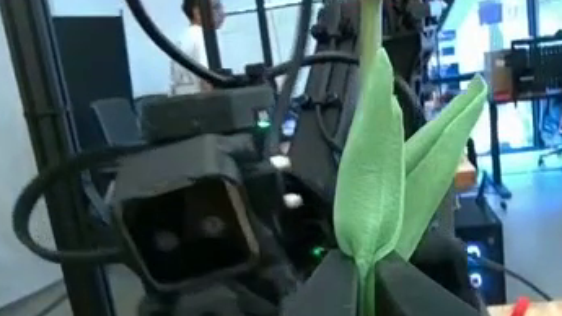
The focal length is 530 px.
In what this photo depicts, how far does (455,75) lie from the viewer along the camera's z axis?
14.889 ft

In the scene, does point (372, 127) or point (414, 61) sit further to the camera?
point (414, 61)

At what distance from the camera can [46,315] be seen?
10.167ft

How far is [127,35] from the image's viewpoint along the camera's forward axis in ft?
12.94

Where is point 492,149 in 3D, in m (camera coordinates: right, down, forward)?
(1.761, -0.076, 4.275)

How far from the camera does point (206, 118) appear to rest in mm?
251

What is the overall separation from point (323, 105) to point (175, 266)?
19.9 centimetres

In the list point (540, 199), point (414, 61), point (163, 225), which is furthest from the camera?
point (540, 199)

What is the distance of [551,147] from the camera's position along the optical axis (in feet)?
14.03

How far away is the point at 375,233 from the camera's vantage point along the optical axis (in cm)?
10.2

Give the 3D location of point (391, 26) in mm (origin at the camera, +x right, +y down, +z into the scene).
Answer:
(90, -105, 426)

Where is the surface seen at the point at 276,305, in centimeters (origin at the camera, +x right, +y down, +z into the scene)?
(-0.2, 5.6, 19.9)

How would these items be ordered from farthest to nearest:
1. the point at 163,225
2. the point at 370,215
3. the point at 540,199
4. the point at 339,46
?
the point at 540,199
the point at 339,46
the point at 163,225
the point at 370,215

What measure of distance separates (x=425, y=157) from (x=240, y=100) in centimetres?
13.8

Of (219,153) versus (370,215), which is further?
(219,153)

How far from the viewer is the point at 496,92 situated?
12.539ft

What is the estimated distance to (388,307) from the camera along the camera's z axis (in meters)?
0.08

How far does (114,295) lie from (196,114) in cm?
40.7

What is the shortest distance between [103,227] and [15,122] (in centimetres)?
320.2

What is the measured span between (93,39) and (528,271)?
3119mm

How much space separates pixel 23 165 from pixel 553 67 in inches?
142.47

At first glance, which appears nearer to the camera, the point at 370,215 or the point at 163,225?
the point at 370,215

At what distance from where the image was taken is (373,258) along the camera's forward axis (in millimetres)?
99
